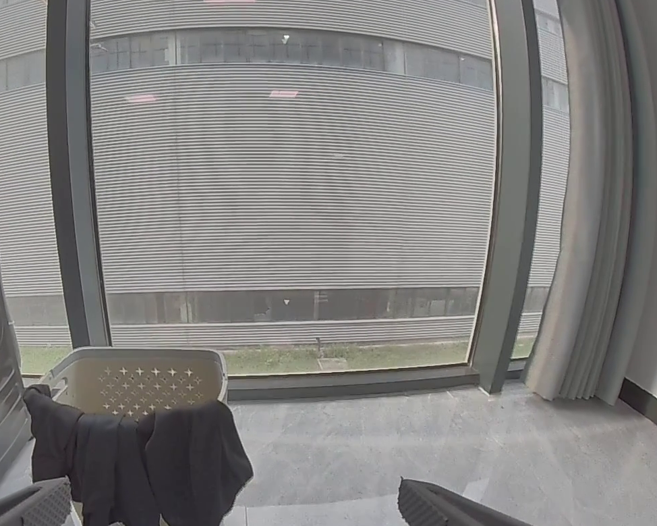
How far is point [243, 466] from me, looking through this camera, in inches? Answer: 20.9 in
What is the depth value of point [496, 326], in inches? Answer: 51.6 in
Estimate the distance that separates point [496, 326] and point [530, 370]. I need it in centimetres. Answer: 23.8 cm
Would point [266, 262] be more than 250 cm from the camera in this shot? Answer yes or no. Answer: no
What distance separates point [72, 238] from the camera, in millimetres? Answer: 806 mm
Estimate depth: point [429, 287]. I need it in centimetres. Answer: 133.2 cm
